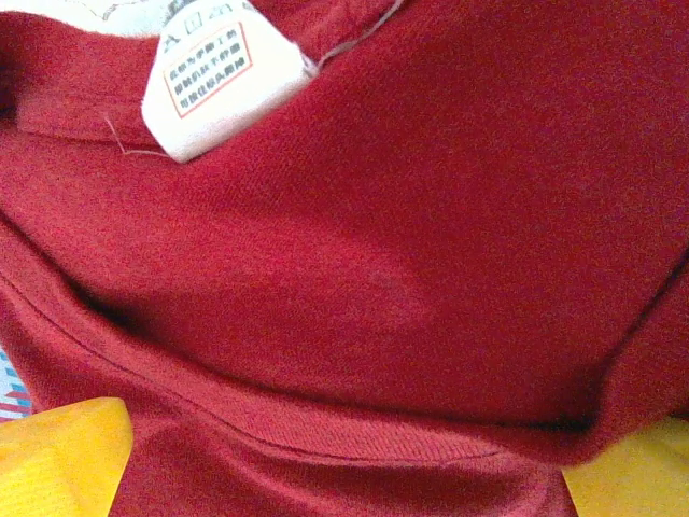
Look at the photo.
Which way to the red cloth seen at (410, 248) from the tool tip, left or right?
Right.
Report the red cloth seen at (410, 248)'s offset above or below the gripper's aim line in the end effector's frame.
Up by 3.7 cm.
